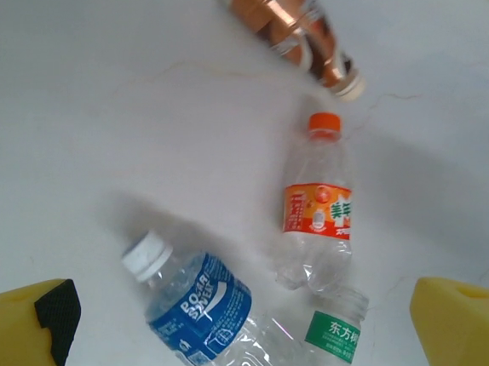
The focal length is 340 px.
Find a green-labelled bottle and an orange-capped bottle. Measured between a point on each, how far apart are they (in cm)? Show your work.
Green-labelled bottle: pixel (333, 333), depth ~ 27.1 cm
Orange-capped bottle: pixel (316, 209), depth ~ 26.6 cm
Offset across the image ~ 10.2 cm
Depth offset = 27.1 - 26.6 = 0.5 cm
Total distance = sqrt(offset across the image**2 + depth offset**2) = sqrt(10.2**2 + 0.5**2) = 10.2 cm
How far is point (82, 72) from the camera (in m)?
0.258
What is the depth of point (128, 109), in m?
0.269
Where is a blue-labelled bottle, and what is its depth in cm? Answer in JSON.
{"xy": [195, 303], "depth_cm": 20.9}
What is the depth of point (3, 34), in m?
0.239
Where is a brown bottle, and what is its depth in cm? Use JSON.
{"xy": [293, 22], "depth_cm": 28.4}
